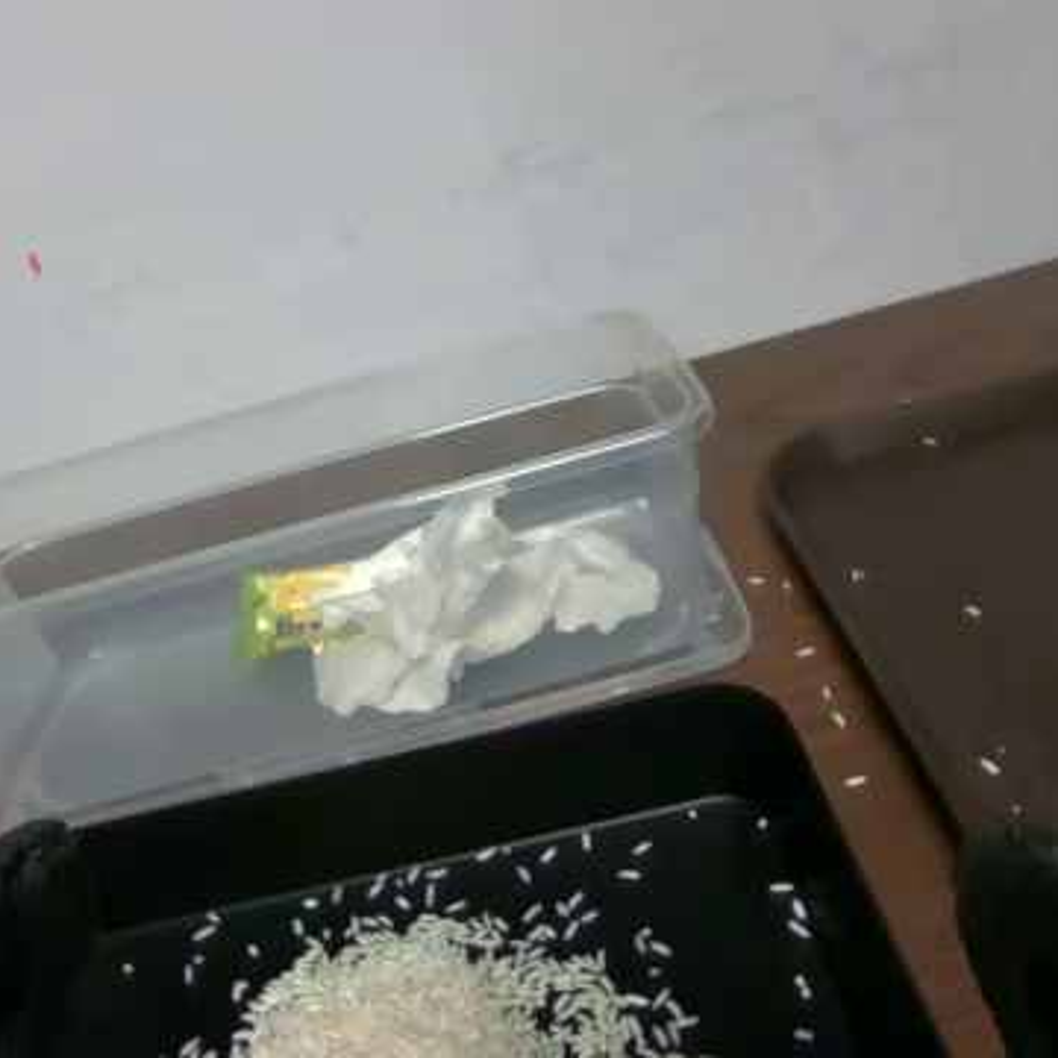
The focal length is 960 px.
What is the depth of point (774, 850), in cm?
28.6
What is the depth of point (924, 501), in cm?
42.1
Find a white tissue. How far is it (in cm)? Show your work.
Pixel: (456, 592)
Opposite edges: (316, 664), (603, 535)
Span in pixels = sqrt((603 - 316)^2 + (664 - 535)^2) = 315 px
True span ≈ 12.1 cm
Depth = focal length * true span / span in pixels = 960 * 12.1 / 315 = 36.9 cm
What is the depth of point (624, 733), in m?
0.30
